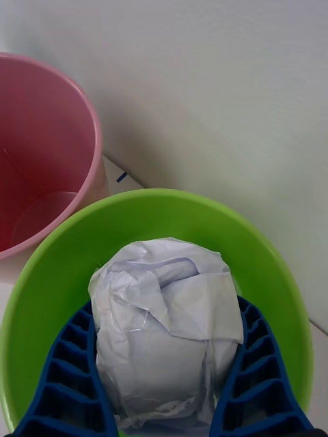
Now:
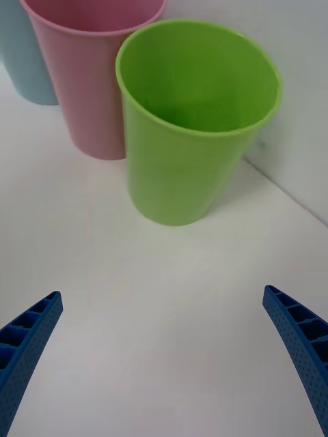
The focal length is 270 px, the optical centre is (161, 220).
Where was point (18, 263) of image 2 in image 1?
out of view
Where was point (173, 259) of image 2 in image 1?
out of view
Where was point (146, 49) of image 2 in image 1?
[71, 245]
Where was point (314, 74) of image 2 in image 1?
out of view
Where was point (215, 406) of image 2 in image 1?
out of view
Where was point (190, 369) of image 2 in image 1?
out of view
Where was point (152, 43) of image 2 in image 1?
[80, 235]
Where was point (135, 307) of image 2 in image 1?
out of view
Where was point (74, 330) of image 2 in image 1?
out of view
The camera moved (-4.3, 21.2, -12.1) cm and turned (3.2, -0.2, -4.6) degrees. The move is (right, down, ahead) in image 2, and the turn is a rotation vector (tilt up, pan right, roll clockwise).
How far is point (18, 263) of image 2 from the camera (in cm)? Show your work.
Same point in image 1: out of view, so can't triangulate
Depth ≈ 38.5 cm
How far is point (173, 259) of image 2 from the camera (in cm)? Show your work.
Same point in image 1: out of view, so can't triangulate
Depth ≈ 41.1 cm
